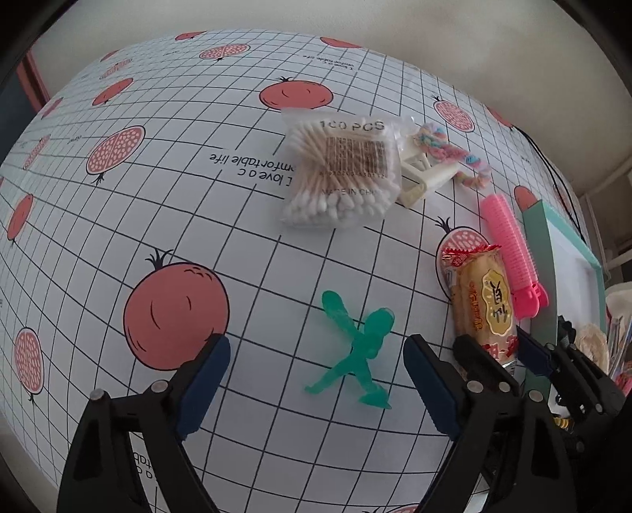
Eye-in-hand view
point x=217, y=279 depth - 13cm
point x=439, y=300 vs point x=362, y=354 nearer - point x=362, y=354
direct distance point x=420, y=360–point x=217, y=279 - 11cm
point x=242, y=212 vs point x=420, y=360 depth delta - 5cm
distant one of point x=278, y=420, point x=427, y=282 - point x=427, y=282
